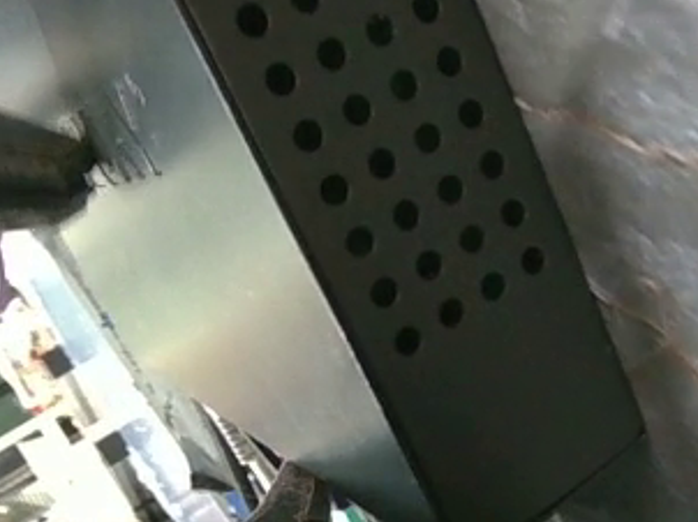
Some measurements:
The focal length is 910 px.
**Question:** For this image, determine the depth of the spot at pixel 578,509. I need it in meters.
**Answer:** 0.116 m.

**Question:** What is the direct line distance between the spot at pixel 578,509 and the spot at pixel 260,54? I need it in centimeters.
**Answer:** 7.5 cm.

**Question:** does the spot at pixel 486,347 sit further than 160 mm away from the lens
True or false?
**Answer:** False.

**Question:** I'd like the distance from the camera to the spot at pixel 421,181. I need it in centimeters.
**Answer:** 8.0 cm.

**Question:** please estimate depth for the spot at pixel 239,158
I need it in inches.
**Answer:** 3.1 in.

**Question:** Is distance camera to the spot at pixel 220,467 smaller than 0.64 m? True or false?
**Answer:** True.

